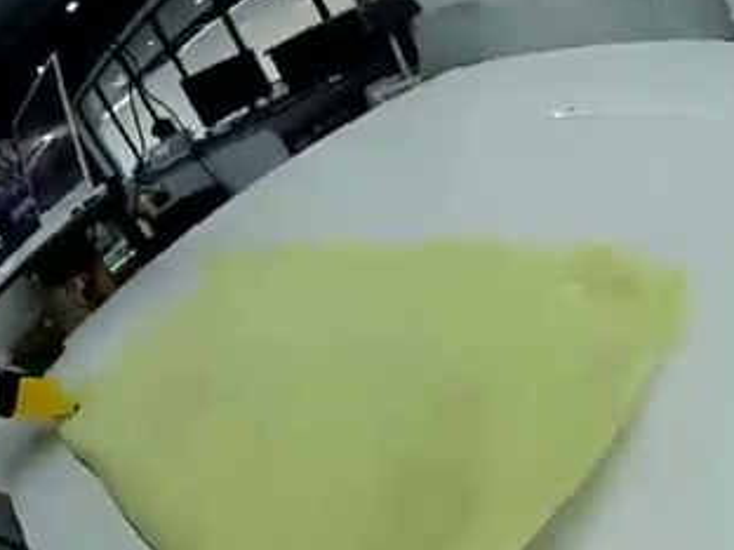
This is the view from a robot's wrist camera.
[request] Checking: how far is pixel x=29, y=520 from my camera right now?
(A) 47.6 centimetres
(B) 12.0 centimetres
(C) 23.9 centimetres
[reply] C
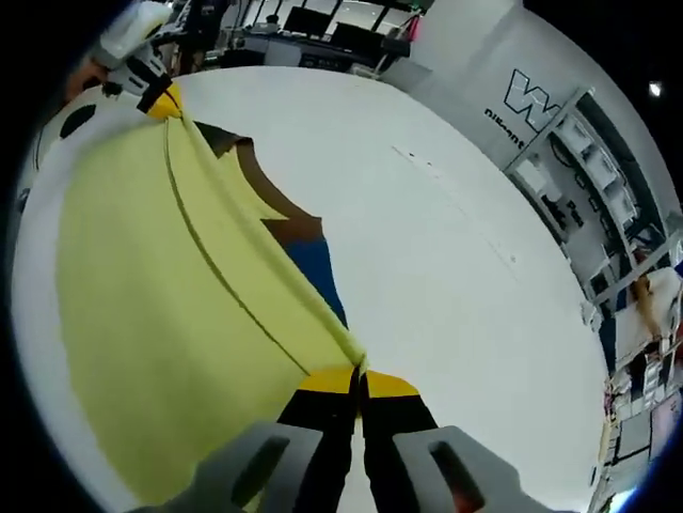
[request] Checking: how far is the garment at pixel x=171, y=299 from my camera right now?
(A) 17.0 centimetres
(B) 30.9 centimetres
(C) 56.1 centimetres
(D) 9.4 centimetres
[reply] D
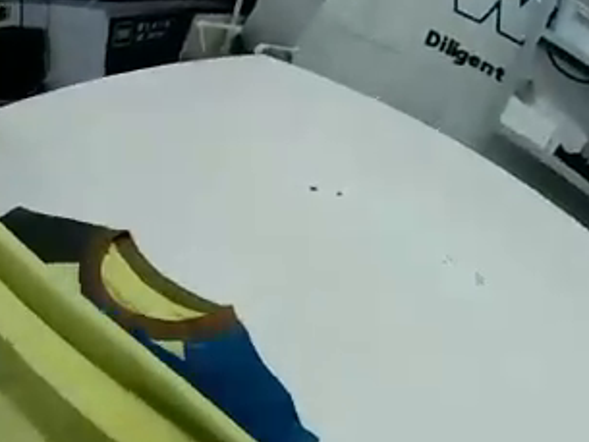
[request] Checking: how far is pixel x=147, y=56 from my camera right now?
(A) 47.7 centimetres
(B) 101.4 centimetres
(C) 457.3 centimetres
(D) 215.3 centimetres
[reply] D
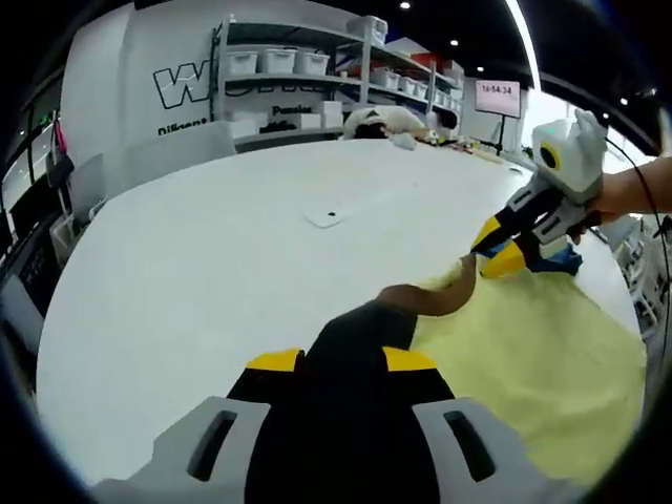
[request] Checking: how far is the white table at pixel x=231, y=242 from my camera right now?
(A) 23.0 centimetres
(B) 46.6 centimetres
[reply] A
